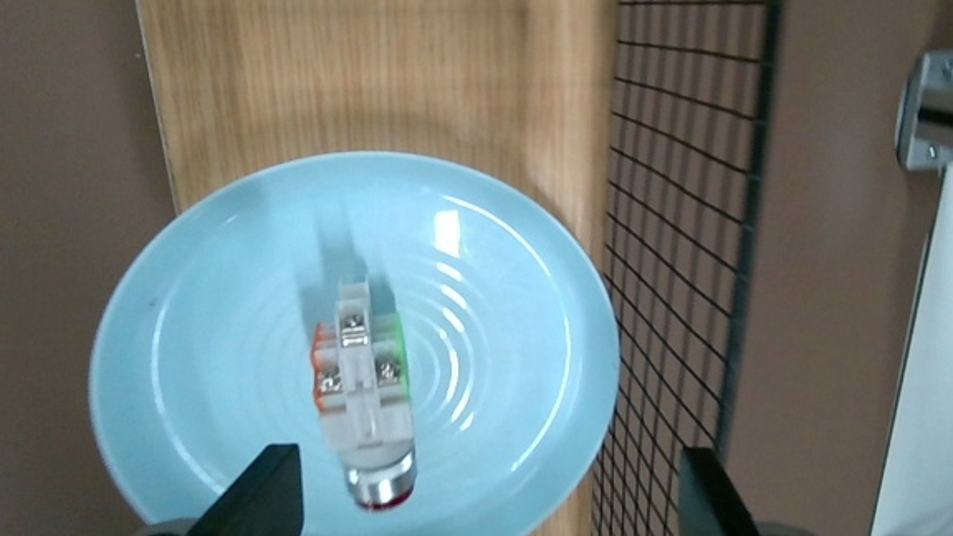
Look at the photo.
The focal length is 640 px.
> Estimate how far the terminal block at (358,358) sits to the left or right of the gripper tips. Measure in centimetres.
That's 4.6 centimetres left.
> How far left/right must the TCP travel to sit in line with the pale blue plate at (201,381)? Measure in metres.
Around 0.109 metres left.
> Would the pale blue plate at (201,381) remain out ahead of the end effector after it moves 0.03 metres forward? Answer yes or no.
yes
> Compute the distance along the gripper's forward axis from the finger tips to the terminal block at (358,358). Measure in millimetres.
It's 47 millimetres.
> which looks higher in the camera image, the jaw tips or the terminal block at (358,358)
The terminal block at (358,358) is higher in the camera image.
